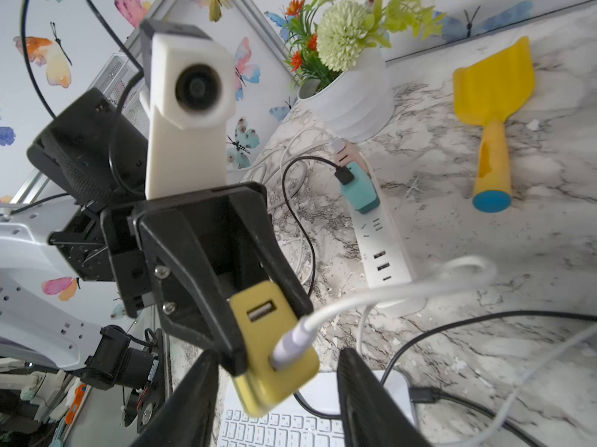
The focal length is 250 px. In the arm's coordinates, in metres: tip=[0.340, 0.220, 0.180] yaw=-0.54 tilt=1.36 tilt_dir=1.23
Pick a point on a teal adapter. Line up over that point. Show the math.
Teal adapter: at (360, 190)
Going straight down, the gripper lands at: (272, 364)
Error right in the picture ≈ 0.029 m
Error up in the picture ≈ 0.193 m
Picture right, in the arm's axes = (cos(yaw), sin(yaw)) = (cos(-0.54), sin(-0.54)) = (0.858, -0.514)
Picture up, in the arm's axes = (-sin(yaw), cos(yaw)) = (0.514, 0.858)
Move = error right · picture right + error up · picture up = 0.029 · (0.858, -0.514) + 0.193 · (0.514, 0.858) = (0.124, 0.151) m
Target = tip + move = (0.340, 0.220) + (0.124, 0.151) = (0.464, 0.371) m
Distance to move = √(0.124² + 0.151²) = 0.195 m
Lined up already (within 0.02 m)? 0.195 ≥ 0.02, so no
